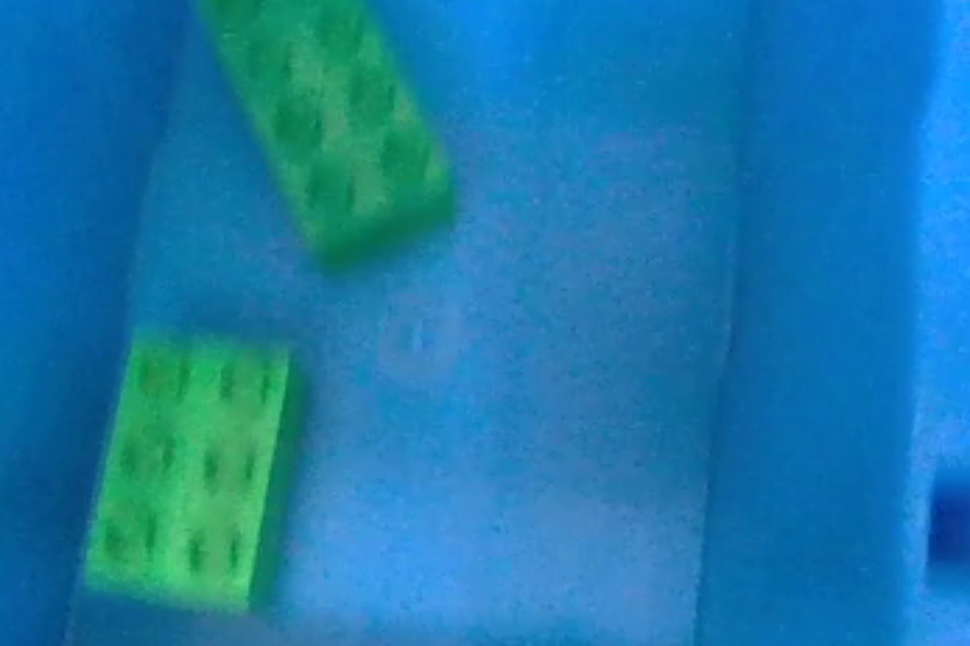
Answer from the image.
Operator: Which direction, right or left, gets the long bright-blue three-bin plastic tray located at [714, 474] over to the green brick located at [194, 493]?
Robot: Left
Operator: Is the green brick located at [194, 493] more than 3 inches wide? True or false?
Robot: False
